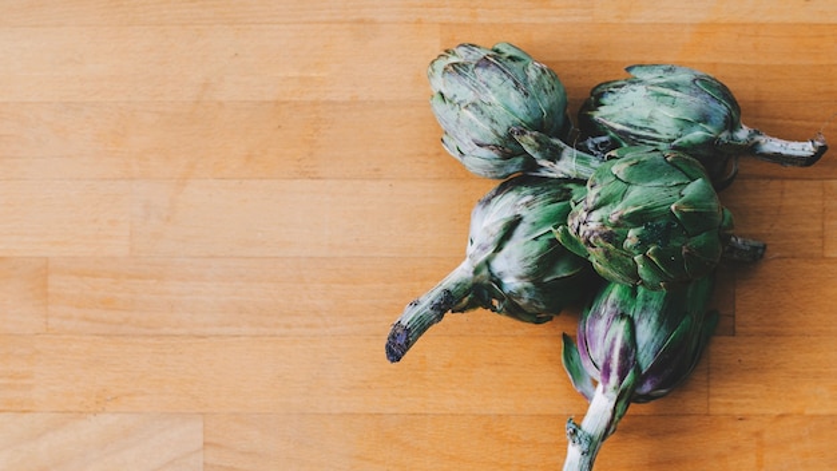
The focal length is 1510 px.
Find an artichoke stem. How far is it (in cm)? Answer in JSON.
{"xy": [428, 311], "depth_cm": 87.6}
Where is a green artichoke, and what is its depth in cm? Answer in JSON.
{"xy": [683, 121], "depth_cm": 87.5}
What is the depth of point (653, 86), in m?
0.889
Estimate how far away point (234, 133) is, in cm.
96.5
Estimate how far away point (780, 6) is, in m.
0.949
